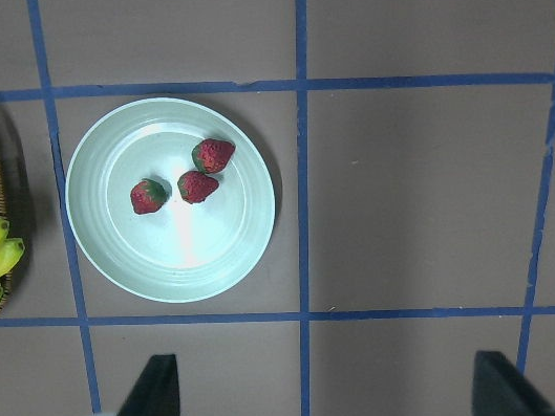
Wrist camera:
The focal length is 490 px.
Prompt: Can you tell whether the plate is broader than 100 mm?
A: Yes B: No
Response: A: Yes

